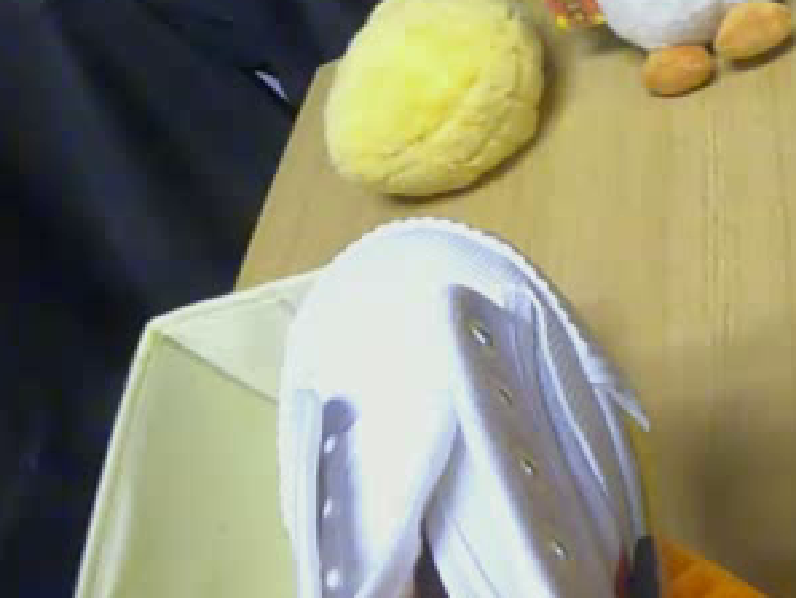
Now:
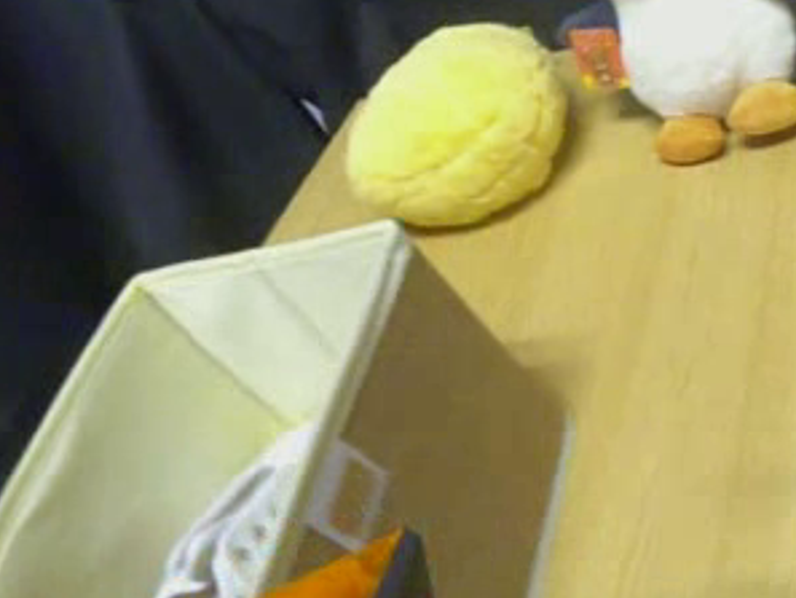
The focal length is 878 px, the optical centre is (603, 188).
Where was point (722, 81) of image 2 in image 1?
[703, 8]
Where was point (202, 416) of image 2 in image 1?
[254, 445]
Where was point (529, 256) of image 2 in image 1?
[535, 213]
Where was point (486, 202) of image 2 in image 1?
[479, 163]
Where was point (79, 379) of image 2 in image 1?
[122, 436]
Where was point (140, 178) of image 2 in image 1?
[111, 181]
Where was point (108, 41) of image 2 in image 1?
[49, 49]
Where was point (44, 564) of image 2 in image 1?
out of view
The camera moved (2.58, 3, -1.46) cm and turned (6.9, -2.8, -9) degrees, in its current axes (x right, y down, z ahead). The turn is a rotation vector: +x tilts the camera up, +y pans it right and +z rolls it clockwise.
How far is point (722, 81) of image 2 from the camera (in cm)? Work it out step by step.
Match in image 1: (703, 8)
Lens distortion: too large to triangulate
Depth by eye ≈ 55.3 cm
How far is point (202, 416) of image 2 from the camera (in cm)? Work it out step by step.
Match in image 1: (254, 445)
Lens distortion: too large to triangulate
Depth by eye ≈ 41.7 cm
